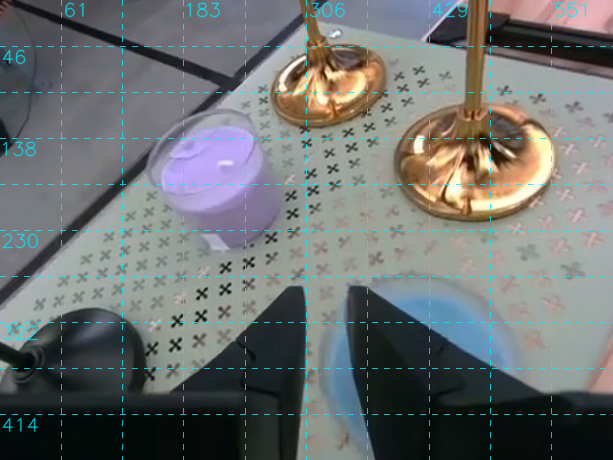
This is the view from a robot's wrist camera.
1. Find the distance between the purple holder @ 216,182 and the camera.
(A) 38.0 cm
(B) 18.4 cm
(B) 18.4 cm
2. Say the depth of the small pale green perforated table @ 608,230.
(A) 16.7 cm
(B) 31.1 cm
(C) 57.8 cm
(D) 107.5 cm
(A) 16.7 cm
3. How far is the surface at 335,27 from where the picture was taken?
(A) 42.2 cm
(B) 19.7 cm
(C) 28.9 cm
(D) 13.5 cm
(C) 28.9 cm
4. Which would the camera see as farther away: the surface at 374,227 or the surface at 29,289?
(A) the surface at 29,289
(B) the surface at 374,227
(A) the surface at 29,289
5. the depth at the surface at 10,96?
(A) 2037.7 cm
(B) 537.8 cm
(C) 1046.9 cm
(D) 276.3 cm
(D) 276.3 cm
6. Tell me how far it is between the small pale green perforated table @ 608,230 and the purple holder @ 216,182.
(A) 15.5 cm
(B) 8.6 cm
(A) 15.5 cm
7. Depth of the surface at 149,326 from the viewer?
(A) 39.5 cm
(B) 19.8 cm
(B) 19.8 cm
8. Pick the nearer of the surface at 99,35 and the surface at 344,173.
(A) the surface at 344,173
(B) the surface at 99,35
(A) the surface at 344,173
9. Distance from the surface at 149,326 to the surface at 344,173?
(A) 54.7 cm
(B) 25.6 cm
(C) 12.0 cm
(C) 12.0 cm
